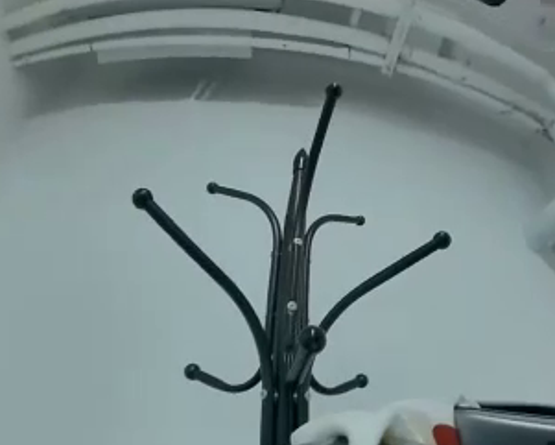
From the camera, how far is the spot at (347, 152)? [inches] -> Approximately 46.7 inches.
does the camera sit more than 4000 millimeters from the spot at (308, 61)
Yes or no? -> no
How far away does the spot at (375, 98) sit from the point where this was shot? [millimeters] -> It's about 1501 millimeters away.
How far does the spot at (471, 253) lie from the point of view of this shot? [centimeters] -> Maybe 92.2 centimeters.
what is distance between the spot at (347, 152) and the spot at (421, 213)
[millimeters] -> Looks like 403 millimeters.
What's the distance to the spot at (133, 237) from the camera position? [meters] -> Maybe 0.868 meters.
